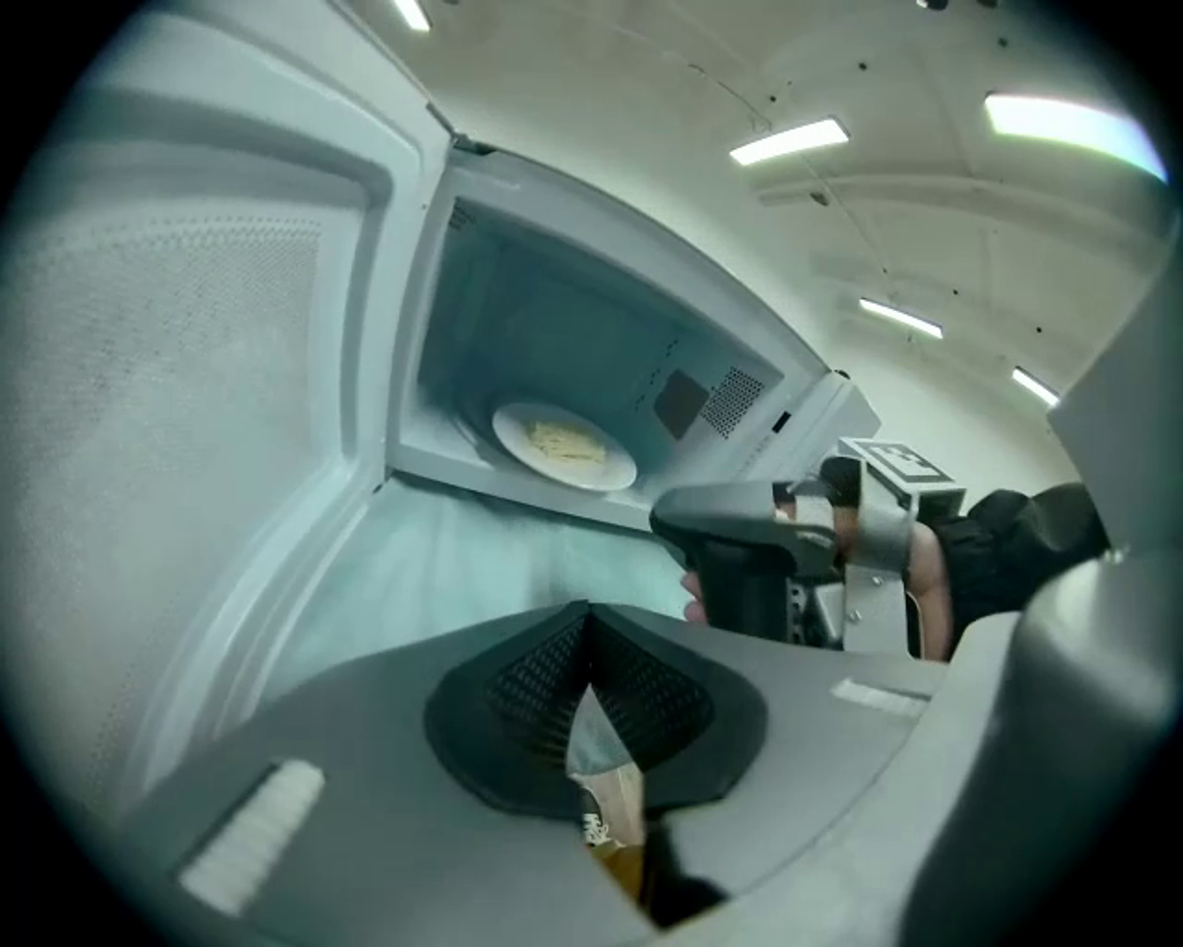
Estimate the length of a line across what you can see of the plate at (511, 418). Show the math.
True size ≈ 15.7 cm
Edge pixels: (495, 413), (632, 481)
Size in the image = √((632 - 495)² + (481 - 413)²) = 153 px
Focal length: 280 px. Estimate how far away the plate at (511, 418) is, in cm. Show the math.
Distance = focal length × true size / size in the image = 280 × 15.7 / 153 = 28.7 cm
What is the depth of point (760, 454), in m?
0.25
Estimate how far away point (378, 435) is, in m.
0.16
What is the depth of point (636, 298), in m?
0.37
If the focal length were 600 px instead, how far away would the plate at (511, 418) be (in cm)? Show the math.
Distance = focal length × true size / size in the image = 600 × 15.7 / 153 = 61.6 cm
